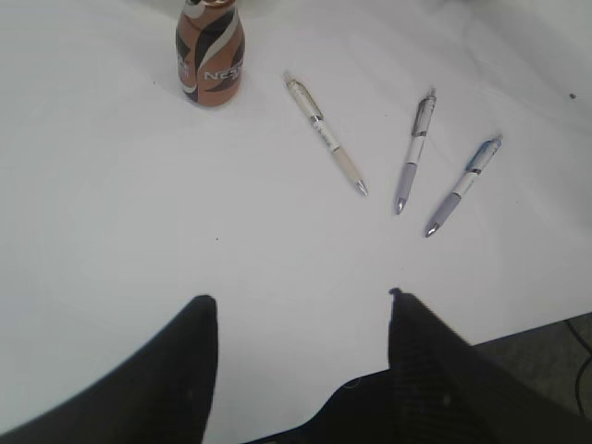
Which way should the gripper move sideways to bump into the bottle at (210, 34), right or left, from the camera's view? left
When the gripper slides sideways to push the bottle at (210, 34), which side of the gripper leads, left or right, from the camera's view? left
